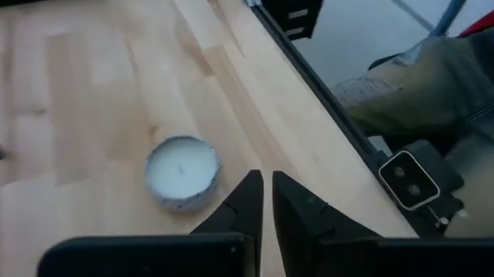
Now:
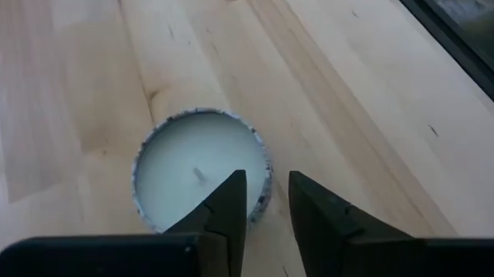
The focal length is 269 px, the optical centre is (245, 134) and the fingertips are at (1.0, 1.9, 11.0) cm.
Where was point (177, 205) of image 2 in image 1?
[171, 184]
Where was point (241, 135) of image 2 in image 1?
[204, 149]
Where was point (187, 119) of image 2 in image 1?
[176, 140]
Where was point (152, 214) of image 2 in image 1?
[158, 188]
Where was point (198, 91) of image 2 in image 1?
[182, 127]
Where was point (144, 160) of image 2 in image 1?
[152, 160]
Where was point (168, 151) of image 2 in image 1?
[166, 156]
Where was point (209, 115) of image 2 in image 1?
[187, 139]
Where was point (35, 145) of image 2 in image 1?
[75, 153]
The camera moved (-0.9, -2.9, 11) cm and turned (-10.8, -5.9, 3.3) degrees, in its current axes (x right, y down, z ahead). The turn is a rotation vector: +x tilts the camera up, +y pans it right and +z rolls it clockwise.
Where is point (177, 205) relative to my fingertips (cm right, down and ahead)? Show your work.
In image 1: (171, 184)
Lens distortion: small
Without the rotation = (171, 184) rotated by (10.8, 5.9, -3.3) degrees = (203, 135)
Shift in y = 135 - 205 = -70 px
Pixels from centre = 135 - 134 = 1 px
Depth = (focal length * move down - pixels from centre * move ahead) / shift = (269 * (-2.9) - 1 * 11) / (-70) = (-780.1 - 11) / (-70) = -791.1 / (-70) = 11.3 cm
Right of the camera = (x - centre x) * depth / focal length = (177 - 245) * 11.3 / 269 = -2.9 cm
Down from the camera = (y - centre y) * depth / focal length = (205 - 134) * 11.3 / 269 = 3.0 cm
Offset = (right, down, depth) - fingertips = (-2.9, 3.0, 11.3) - (1.0, 1.9, 11.0) = (-3.9, 1.1, 0.3) cm
Between the fingers? maybe
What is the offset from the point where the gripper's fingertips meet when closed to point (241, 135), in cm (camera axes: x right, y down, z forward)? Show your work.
In image 1: (204, 149)
Lens distortion: small
Without the rotation = (204, 149) rotated by (10.8, 5.9, -3.3) degrees = (231, 100)
Shift in y = 100 - 135 = -35 px
Pixels from centre = 100 - 134 = -34 px
Depth = (focal length * move down - pixels from centre * move ahead) / shift = (269 * (-2.9) - (-34) * 11) / (-35) = (-780.1 - (-374)) / (-35) = -406.1 / (-35) = 11.6 cm
Right of the camera = (x - centre x) * depth / focal length = (241 - 245) * 11.6 / 269 = -0.2 cm
Down from the camera = (y - centre y) * depth / focal length = (135 - 134) * 11.6 / 269 = 0.0 cm
Offset = (right, down, depth) - fingertips = (-0.2, 0.0, 11.6) - (1.0, 1.9, 11.0) = (-1.2, -1.9, 0.6) cm
Between the fingers? maybe
